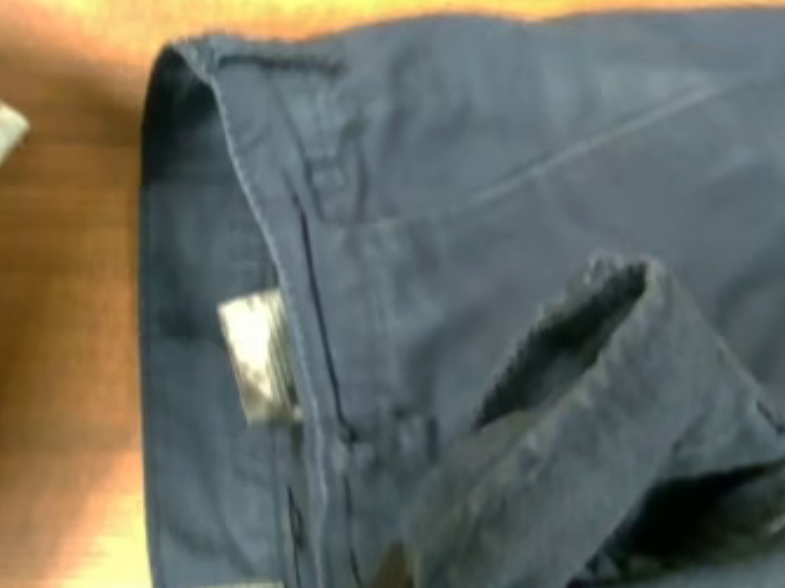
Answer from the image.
Measure the straight-line distance from the small label located at (252, 344) to the waistband located at (205, 236).
A. 2cm B. 4cm
=> B
Tell me how wide the small label is.
A. 2cm B. 3cm C. 5cm D. 8cm
=> A
How long is the small label physically?
A. 2cm B. 4cm C. 8cm
=> B
